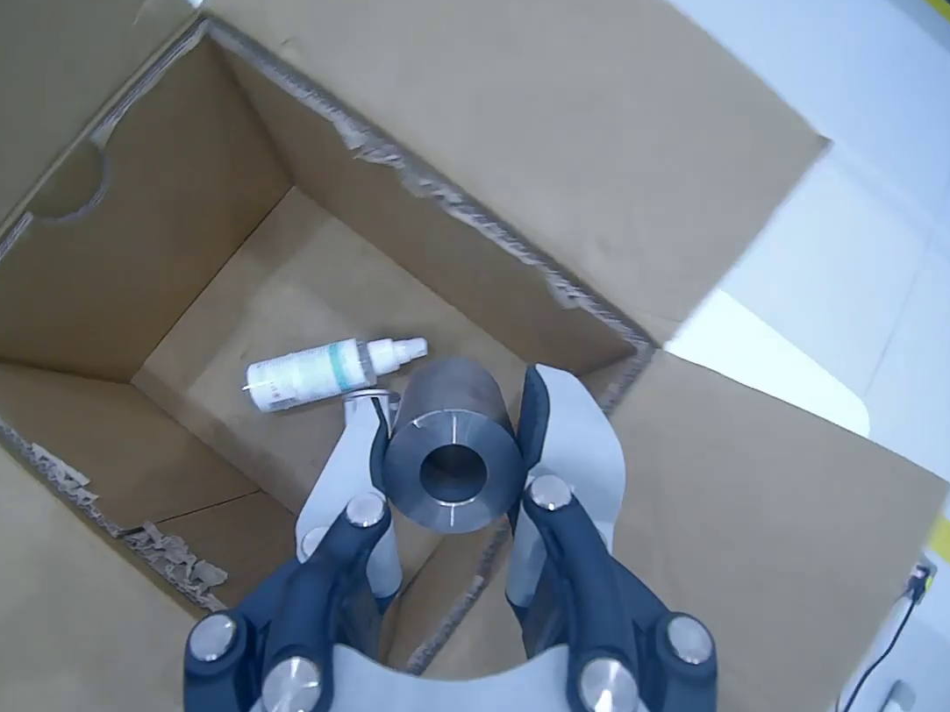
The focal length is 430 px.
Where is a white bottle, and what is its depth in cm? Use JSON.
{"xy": [333, 366], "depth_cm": 31.6}
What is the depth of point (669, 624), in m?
0.073
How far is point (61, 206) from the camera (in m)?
0.220
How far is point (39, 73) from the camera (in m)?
0.184
